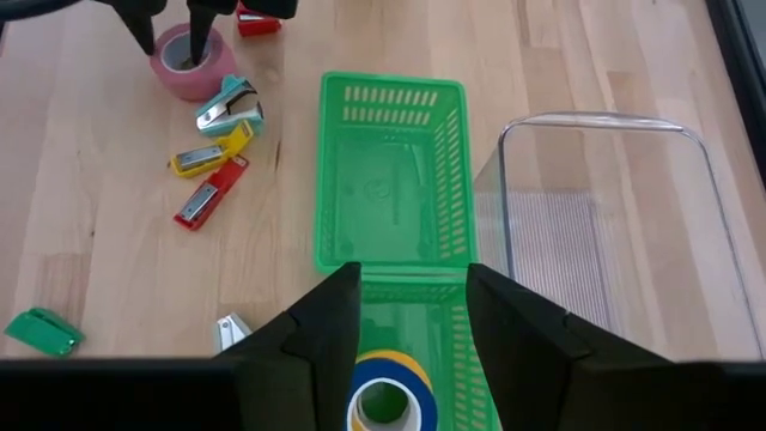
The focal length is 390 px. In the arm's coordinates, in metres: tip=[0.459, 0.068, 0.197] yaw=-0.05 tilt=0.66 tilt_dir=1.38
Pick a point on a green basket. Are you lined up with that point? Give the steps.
Green basket: at (395, 196)
Where the gripper would land if lowered vertically: (367, 313)
Offset right in the image ≈ 0.023 m
Offset up in the image ≈ 0.098 m
Image right, in the arm's axes = (cos(yaw), sin(yaw)) = (cos(-0.05), sin(-0.05)) = (0.999, -0.050)
Image up, in the arm's axes = (-sin(yaw), cos(yaw)) = (0.050, 0.999)
Move = offset right × image right + offset up × image up = 0.023 × (0.999, -0.050) + 0.098 × (0.050, 0.999) = (0.028, 0.097) m
New position = tip + move = (0.459, 0.068) + (0.028, 0.097) = (0.487, 0.165) m
Length of the move = √(0.028² + 0.097²) = 0.101 m
Lined up (within 0.02 m)? 0.101 ≥ 0.02, so no
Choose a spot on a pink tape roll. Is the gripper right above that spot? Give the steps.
Pink tape roll: at (193, 83)
Where the gripper would land if lowered vertically: (367, 313)
Offset right in the image ≈ -0.145 m
Offset up in the image ≈ 0.178 m
Image right, in the arm's axes = (cos(yaw), sin(yaw)) = (cos(-0.05), sin(-0.05)) = (0.999, -0.050)
Image up, in the arm's axes = (-sin(yaw), cos(yaw)) = (0.050, 0.999)
Move = offset right × image right + offset up × image up = -0.145 × (0.999, -0.050) + 0.178 × (0.050, 0.999) = (-0.136, 0.185) m
New position = tip + move = (0.459, 0.068) + (-0.136, 0.185) = (0.323, 0.253) m
Length of the move = √((-0.136)² + 0.185²) = 0.230 m
Lined up (within 0.02 m)? 0.230 ≥ 0.02, so no
